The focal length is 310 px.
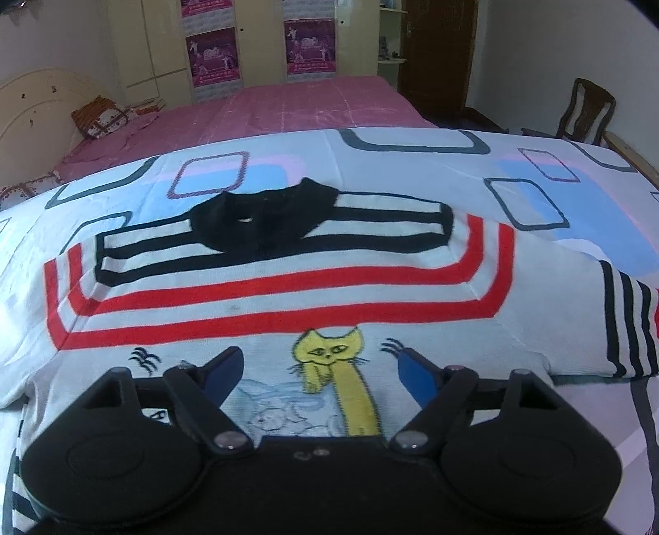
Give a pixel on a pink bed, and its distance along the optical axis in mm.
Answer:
(288,107), 1209 mm

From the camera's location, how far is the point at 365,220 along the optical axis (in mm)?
291

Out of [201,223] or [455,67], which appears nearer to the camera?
[201,223]

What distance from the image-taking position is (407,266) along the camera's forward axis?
250 millimetres

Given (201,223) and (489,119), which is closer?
(201,223)

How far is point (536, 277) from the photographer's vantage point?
24.6 centimetres

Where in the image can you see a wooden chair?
(585,109)

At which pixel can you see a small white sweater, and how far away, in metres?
(288, 296), 0.234 metres

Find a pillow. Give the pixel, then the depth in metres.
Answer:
[99, 117], 1.261 metres

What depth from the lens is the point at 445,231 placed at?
0.277 metres

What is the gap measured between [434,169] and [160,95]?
244.3 cm

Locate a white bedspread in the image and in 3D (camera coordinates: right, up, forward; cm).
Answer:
[412, 165], at (11.9, 15.2, 37.6)

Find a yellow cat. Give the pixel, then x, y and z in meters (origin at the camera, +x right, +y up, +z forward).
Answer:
(330, 354), at (0.005, -0.051, 0.202)

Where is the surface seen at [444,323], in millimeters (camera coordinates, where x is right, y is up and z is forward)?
(90, -32, 212)

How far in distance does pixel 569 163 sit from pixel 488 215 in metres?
0.348

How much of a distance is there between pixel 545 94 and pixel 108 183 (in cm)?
277.5

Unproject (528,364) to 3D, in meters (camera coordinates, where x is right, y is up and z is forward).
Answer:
(0.149, -0.062, 0.179)

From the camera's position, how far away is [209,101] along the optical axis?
1555mm

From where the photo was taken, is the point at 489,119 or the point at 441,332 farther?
the point at 489,119

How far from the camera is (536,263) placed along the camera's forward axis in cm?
25.9

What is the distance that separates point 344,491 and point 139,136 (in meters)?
1.814

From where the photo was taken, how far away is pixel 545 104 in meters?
1.655

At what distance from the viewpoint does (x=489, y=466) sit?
4.7cm
